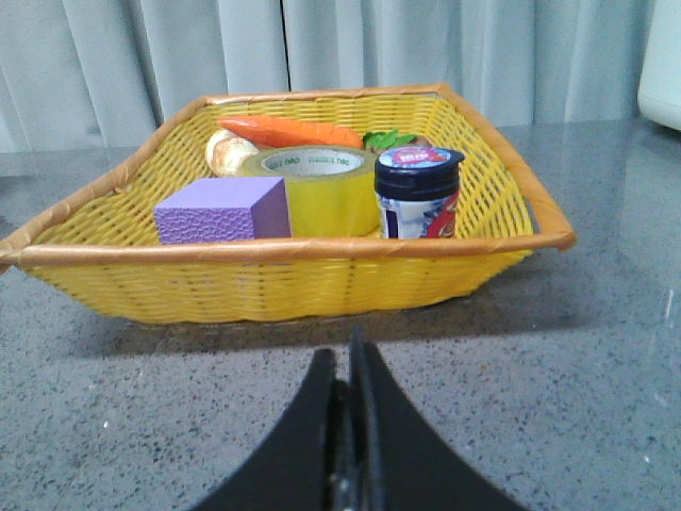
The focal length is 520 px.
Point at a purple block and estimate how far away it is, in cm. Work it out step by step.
Position in the image: (216, 208)
Edge pixels: (154, 213), (286, 204)
Size in the image = sqrt((286 - 154)**2 + (213 - 204)**2) = 132 px
Physical size ~ 7.9 cm
Depth = focal length * physical size / size in the image = 520 * 7.9 / 132 = 31.1 cm
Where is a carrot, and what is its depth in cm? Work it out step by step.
Position in the image: (268, 130)
Edge pixels: (220, 125), (362, 142)
Size in the image = sqrt((362 - 220)**2 + (142 - 125)**2) = 143 px
Physical size ~ 14.0 cm
Depth = focal length * physical size / size in the image = 520 * 14.0 / 143 = 50.9 cm
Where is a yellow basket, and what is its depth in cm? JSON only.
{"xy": [299, 281], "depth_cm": 26.5}
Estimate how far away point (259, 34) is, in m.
0.70
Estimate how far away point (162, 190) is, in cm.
44.3
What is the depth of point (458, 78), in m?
0.72
